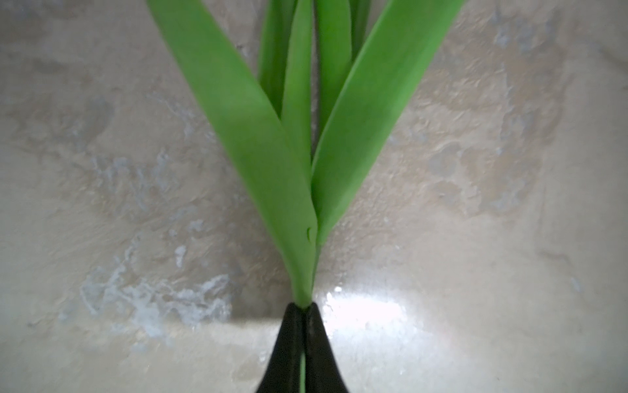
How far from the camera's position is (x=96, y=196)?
0.09 m

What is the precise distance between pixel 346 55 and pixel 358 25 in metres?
0.01

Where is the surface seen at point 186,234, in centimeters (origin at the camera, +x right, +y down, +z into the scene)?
(-4.9, 1.8, 9.3)

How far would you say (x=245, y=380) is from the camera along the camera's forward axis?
104mm

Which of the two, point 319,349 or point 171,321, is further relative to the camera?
point 171,321

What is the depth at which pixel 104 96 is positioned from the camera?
0.08 m

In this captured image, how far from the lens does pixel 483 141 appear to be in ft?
0.30

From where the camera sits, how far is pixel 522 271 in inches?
4.02

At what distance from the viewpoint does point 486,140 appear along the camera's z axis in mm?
92

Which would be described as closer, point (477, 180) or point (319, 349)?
point (319, 349)

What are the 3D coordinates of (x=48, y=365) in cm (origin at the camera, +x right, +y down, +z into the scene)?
(-11.4, 7.4, 9.9)

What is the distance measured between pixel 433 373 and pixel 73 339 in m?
0.17

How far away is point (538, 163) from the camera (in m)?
0.10

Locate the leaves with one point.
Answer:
(238, 119)

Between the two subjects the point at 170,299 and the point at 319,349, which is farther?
the point at 170,299

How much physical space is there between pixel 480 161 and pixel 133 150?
0.470 feet

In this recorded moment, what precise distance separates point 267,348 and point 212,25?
0.13m

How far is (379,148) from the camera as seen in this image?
0.09 meters
